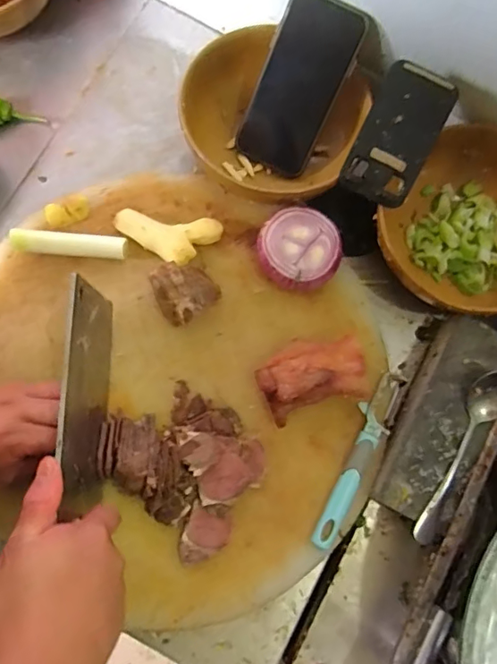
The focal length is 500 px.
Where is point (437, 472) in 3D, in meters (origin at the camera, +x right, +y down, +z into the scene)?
(0.175, 0.130, 0.460)

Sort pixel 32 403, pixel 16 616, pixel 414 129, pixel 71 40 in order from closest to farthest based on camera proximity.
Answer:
pixel 16 616 < pixel 32 403 < pixel 414 129 < pixel 71 40

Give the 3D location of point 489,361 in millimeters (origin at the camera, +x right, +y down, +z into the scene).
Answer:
(231, 29, 478)

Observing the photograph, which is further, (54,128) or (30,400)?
(54,128)

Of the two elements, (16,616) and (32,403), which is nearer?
(16,616)

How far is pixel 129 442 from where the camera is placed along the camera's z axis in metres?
0.447

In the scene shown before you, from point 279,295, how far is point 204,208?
119mm

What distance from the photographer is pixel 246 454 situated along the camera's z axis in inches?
17.96

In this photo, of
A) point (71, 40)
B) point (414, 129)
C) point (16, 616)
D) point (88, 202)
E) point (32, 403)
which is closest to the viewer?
point (16, 616)

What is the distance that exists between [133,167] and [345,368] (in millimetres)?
314

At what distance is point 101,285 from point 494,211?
16.41 inches

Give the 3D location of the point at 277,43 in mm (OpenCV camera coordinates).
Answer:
(28, -282, 487)

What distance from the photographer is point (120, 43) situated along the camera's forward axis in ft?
1.820

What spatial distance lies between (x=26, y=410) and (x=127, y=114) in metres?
0.336

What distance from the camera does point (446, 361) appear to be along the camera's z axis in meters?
0.484

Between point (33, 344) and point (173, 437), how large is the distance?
162 millimetres

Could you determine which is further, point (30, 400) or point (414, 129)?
point (414, 129)

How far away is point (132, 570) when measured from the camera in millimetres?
448

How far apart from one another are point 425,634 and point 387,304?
0.306 metres

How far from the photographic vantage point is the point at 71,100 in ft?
1.770

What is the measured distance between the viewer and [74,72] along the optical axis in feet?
1.785

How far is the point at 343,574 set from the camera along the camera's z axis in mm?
491

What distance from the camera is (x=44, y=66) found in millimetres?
543
